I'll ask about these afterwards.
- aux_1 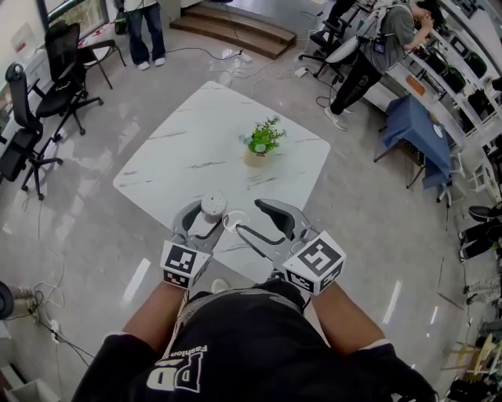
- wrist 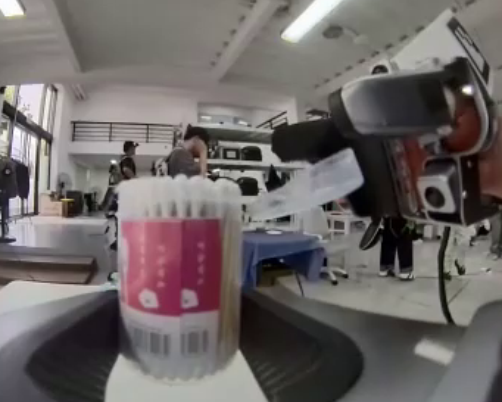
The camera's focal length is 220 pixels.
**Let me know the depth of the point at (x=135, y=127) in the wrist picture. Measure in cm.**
roughly 651 cm

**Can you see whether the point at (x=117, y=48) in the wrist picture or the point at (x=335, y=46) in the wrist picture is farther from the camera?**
the point at (x=335, y=46) in the wrist picture

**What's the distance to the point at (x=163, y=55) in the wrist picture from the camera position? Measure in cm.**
roughly 239 cm

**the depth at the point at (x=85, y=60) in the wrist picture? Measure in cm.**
roughly 202 cm

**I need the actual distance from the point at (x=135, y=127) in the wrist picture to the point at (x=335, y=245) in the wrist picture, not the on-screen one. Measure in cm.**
roughly 683 cm

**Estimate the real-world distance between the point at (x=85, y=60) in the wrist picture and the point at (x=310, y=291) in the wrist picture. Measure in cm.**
roughly 404 cm

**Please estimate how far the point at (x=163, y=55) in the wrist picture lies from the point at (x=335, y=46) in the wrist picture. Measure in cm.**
roughly 224 cm

